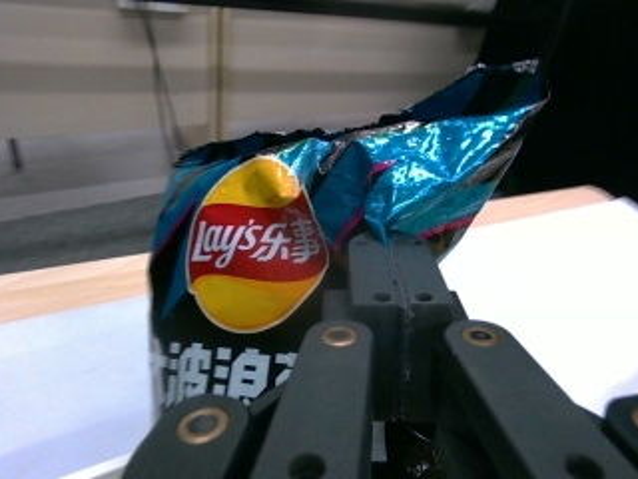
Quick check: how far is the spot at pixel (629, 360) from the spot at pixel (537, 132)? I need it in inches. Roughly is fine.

51 in.

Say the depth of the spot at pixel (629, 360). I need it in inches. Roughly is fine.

15 in.

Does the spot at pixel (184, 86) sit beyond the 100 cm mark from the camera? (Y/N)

Y.

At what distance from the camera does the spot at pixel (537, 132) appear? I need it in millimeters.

1483 mm.

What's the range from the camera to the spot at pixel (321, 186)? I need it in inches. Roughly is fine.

5 in.

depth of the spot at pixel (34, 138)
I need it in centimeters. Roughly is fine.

120 cm.

